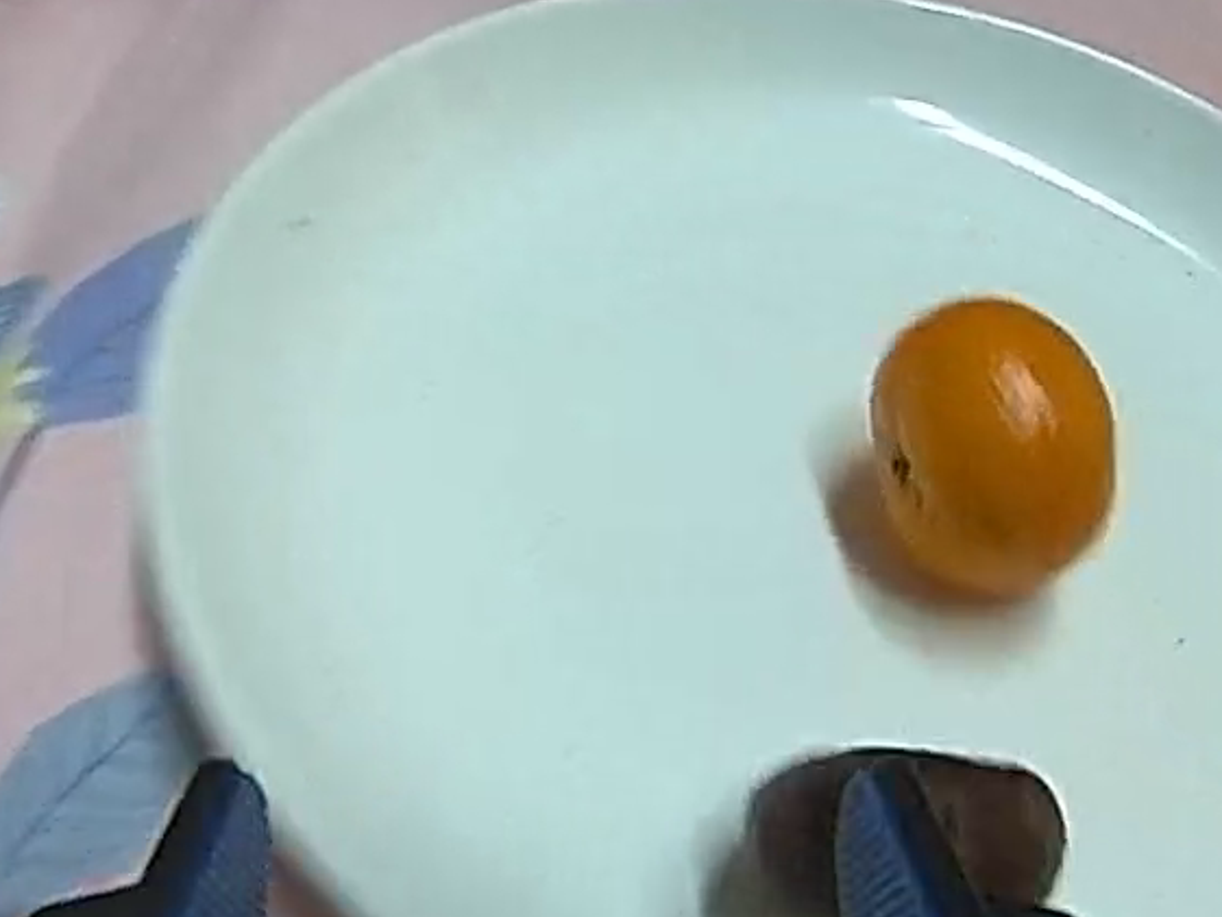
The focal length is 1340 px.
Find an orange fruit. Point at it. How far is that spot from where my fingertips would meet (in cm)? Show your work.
Where the fingertips would meet: at (544, 792), depth ≈ 13.1 cm
Orange fruit: at (987, 404), depth ≈ 18.7 cm
Forward = object depth − fingertip depth = 18.7 − 13.1 = 5.6 cm
Right of the fingertips ≈ 6.4 cm
Down from the fingertips ≈ -4.0 cm
Distance = √(forward² + right² + down²) = √(5.6² + 6.4² + (-4.0)²) = 9.4 cm
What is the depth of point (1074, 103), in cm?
28.4
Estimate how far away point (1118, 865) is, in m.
0.180
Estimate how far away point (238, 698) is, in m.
0.156
